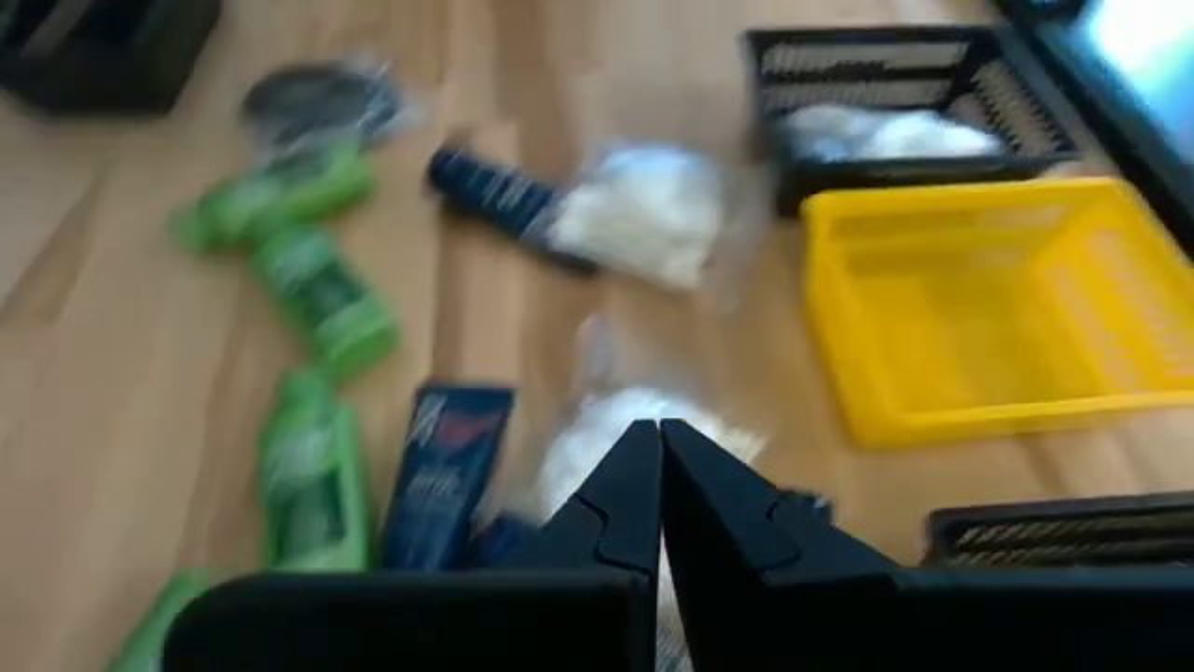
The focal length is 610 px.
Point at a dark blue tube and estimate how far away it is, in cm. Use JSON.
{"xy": [461, 413], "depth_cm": 25.5}
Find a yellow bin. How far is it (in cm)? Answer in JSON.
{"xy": [1000, 292], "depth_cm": 30.9}
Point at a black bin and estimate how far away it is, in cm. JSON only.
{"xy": [959, 71], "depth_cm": 36.6}
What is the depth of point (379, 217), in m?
0.331
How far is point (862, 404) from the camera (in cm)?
24.6
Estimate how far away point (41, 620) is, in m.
0.221
